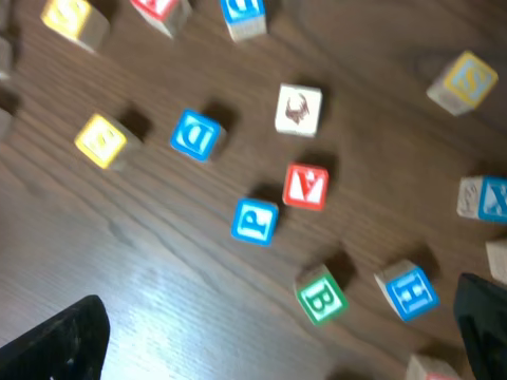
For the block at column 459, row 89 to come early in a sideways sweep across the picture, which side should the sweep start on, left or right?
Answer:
right
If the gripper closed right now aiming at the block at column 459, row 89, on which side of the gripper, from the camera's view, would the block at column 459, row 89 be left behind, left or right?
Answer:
right
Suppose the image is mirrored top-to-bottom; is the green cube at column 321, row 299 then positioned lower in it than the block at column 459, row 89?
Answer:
no
